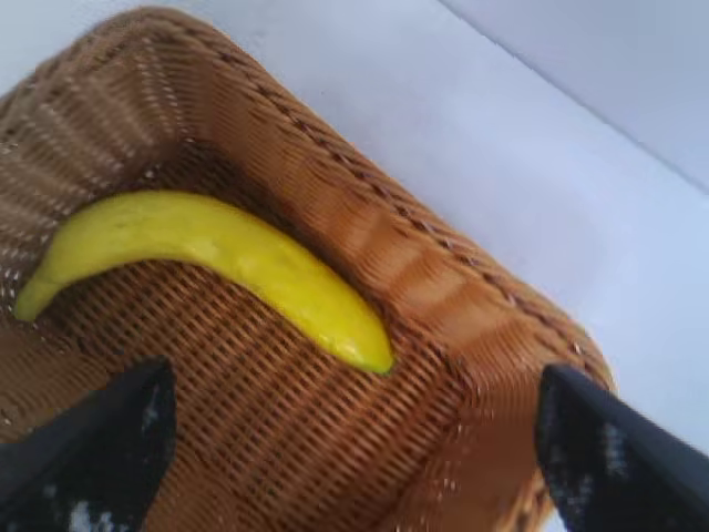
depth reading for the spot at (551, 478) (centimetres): 11.5
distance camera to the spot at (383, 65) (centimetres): 31.1
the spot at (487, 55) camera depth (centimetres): 30.9
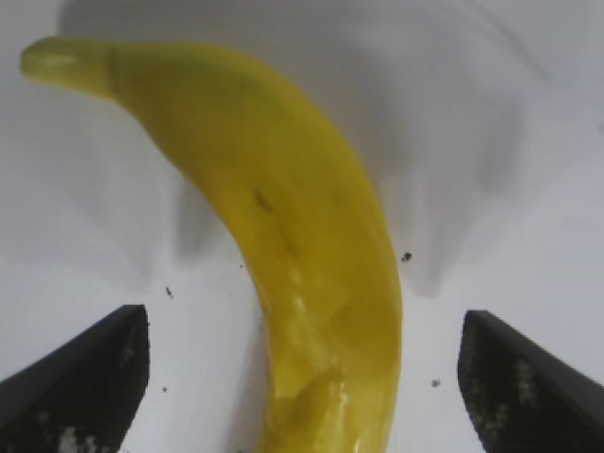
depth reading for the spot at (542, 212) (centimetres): 13.6
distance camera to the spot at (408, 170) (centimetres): 13.0
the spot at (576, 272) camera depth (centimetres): 13.9
